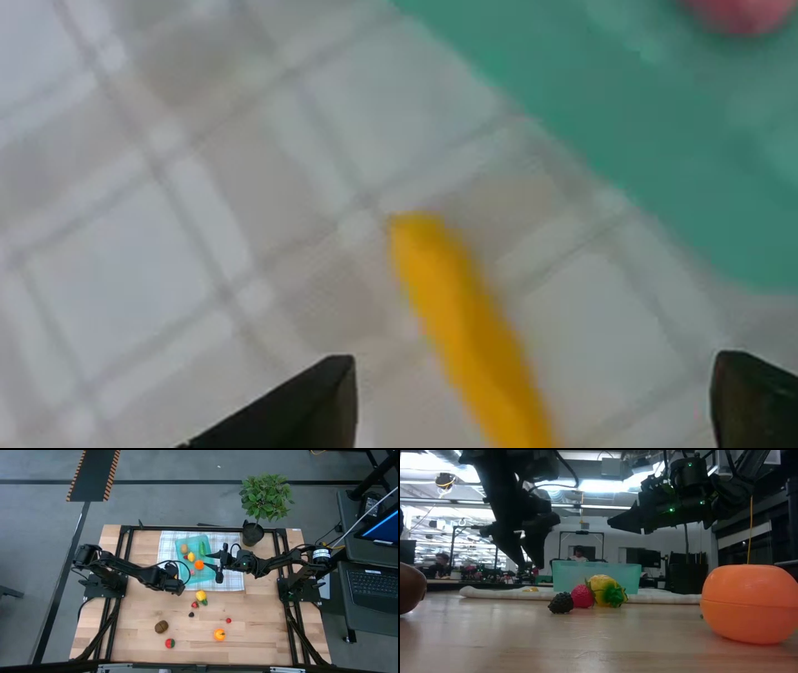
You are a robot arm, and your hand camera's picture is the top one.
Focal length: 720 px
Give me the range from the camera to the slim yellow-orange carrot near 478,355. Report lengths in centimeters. 15 centimeters
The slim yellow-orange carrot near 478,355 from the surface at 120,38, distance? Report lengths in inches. 5 inches
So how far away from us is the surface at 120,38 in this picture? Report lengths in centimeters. 18 centimeters
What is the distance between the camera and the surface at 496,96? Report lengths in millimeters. 167 millimeters
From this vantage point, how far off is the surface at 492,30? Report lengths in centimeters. 17 centimeters
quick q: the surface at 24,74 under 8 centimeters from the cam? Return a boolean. false
